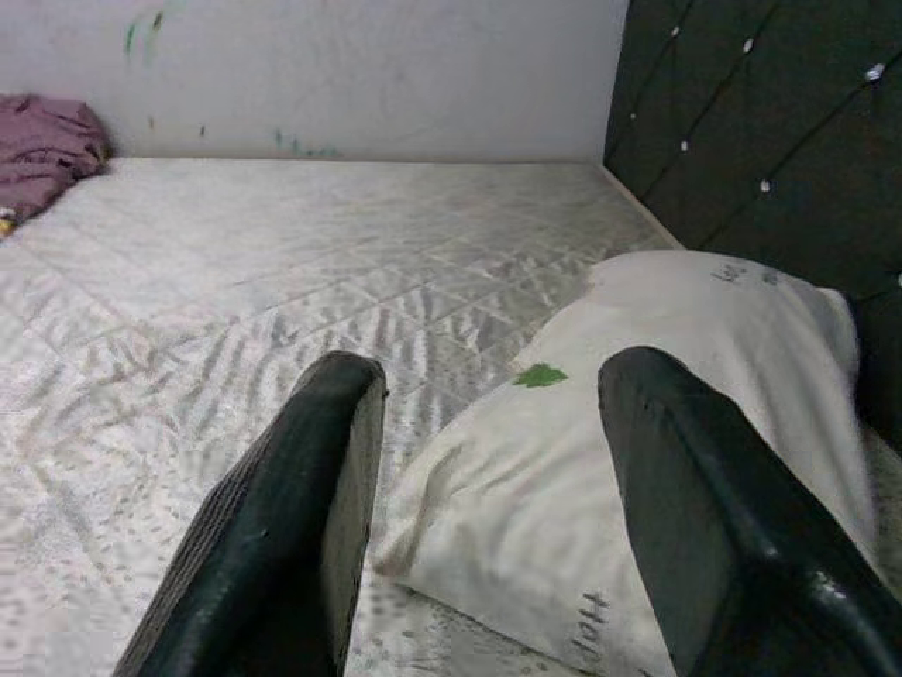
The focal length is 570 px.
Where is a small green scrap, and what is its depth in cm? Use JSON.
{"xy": [540, 374], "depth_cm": 52.7}
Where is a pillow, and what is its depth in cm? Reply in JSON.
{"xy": [505, 528], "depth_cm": 42.5}
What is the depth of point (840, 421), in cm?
48.8
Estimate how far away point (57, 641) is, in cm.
44.6
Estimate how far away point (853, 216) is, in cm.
70.6
